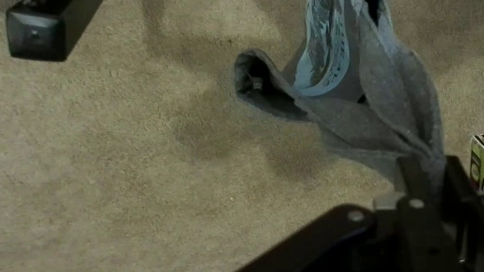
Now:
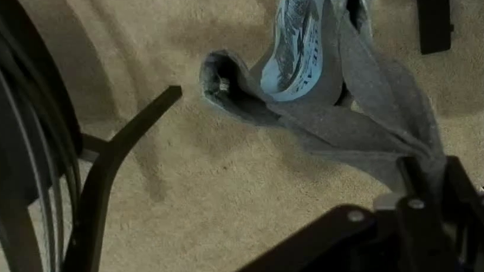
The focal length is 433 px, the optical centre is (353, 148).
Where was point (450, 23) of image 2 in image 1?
out of view
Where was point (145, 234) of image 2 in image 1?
[132, 90]
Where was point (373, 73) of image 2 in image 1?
moved
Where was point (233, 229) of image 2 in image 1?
[222, 110]
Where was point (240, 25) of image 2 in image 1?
out of view
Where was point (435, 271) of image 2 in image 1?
on the gripper
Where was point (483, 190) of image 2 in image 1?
[474, 139]
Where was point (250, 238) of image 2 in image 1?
[237, 125]
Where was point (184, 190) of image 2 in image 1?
[182, 55]
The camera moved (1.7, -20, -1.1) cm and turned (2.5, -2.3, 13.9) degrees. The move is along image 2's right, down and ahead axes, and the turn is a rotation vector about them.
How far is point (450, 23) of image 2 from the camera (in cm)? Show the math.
Match in image 1: out of view, so can't triangulate
Depth by eye ≈ 111.6 cm
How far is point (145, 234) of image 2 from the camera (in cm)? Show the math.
Match in image 1: (132, 90)
Lens distortion: small
Corrected for the turn = (132, 90) rotated by (-2.5, 2.3, -13.9) degrees = (149, 161)
Parallax in y = 161 − 234 = -73 px
Pixels from centre = 161 − 148 = 13 px
Depth = (focal length × move down − pixels from centre × move ahead) ÷ parallax = (433 × (-20) − 13 × (-1.1)) ÷ (-73) = (-8660 − (-14.3)) ÷ (-73) = -8645.7 ÷ (-73) = 118.4 cm
